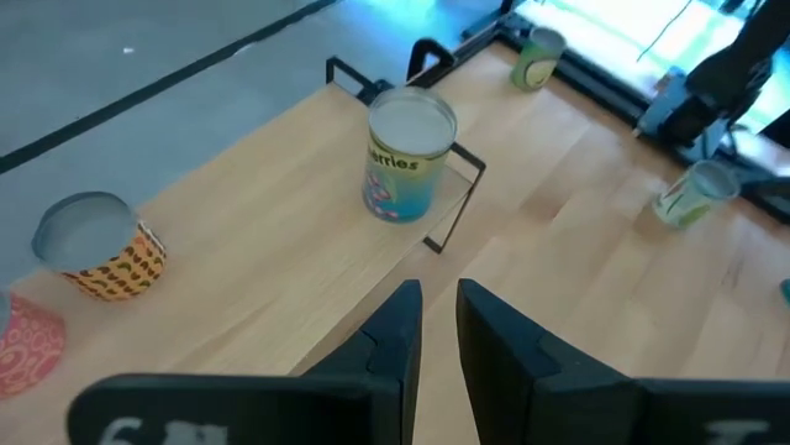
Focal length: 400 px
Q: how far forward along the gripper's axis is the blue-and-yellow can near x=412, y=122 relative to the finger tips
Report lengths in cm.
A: Approx. 21.3 cm.
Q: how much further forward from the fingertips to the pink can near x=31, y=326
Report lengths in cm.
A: It's 11.7 cm.
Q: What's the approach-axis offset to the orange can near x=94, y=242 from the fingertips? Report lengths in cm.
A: Something like 14.8 cm.
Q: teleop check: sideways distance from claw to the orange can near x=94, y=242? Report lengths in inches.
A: It's 8.5 in left.
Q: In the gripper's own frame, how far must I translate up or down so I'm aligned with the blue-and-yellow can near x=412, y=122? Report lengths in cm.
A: You'd move 2.6 cm up.
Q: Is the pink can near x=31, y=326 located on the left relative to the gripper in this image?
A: yep
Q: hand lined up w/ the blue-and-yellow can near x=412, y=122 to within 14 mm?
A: nope
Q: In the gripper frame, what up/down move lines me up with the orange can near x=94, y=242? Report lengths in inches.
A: Shift 1.8 in down.
